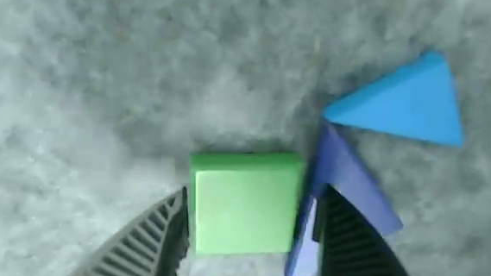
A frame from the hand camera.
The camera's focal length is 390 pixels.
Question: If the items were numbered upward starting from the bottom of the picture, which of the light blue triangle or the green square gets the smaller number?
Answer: The green square.

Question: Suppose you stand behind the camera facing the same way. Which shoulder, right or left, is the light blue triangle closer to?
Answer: Right.

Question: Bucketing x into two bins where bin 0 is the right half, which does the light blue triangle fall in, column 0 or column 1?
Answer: Column 0.

